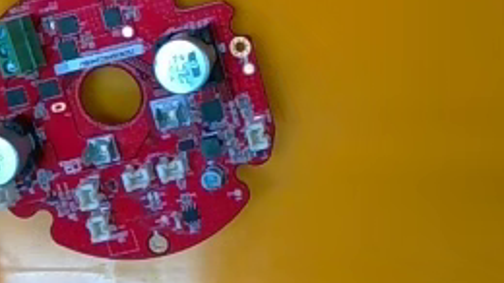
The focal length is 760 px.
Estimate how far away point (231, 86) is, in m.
0.228
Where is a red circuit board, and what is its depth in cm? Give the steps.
Pixel: (95, 188)
Edge pixels: (29, 139), (260, 78)
Size in the image = √((260 − 29)² + (139 − 78)²) = 239 px
Real size ≈ 7.3 cm
Depth = focal length × real size ÷ size in the image = 760 × 7.3 ÷ 239 = 23.2 cm
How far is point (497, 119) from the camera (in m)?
0.245
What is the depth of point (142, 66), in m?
0.226
